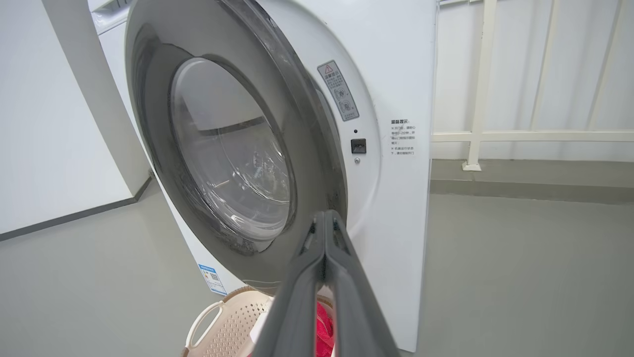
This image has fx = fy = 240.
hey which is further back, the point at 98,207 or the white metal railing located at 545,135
The point at 98,207 is the more distant one.

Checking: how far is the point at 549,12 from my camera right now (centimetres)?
About 83cm from the camera.

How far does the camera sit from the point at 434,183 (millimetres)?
1129mm or so.

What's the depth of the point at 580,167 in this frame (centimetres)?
Estimated at 101cm.

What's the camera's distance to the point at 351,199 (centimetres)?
The depth is 41cm.

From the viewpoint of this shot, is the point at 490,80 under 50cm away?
no

